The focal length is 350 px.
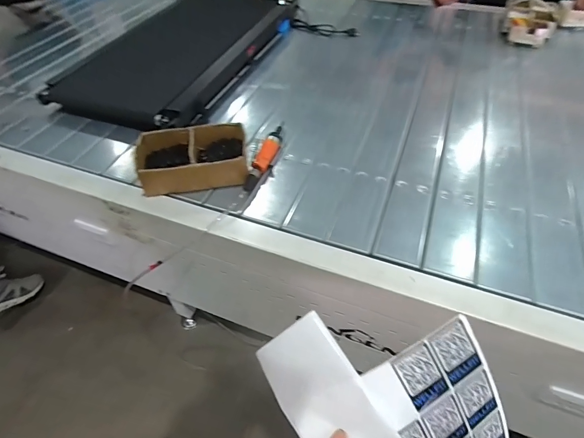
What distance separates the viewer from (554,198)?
827mm

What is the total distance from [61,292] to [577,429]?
192.8cm

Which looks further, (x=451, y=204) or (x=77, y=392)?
(x=77, y=392)

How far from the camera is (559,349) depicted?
859 millimetres

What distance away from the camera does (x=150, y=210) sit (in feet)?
2.835

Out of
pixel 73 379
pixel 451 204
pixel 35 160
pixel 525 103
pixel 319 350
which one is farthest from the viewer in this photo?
pixel 73 379

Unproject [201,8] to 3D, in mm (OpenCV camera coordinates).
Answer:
(-436, -1017, 1690)

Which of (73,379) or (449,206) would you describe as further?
(73,379)

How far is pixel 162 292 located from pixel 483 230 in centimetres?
98.0

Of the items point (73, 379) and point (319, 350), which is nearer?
point (319, 350)

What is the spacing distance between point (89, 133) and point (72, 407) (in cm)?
95.7

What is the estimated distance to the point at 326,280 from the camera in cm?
80.2

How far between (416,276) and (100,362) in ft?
3.971

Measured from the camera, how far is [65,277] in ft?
5.245

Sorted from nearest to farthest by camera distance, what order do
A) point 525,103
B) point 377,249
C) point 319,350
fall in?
point 319,350 → point 377,249 → point 525,103

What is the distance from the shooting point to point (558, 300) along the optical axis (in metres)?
0.660

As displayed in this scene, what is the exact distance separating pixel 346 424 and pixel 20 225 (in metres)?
1.552

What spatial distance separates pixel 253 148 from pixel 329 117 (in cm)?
31.4

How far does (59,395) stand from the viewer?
123.2 centimetres

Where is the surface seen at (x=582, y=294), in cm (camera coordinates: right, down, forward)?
(54.4, 14.1, 66.2)

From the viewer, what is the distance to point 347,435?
29.8 cm

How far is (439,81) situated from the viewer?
4.233 ft

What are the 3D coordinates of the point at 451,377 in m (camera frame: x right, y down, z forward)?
(0.134, 0.133, 0.297)
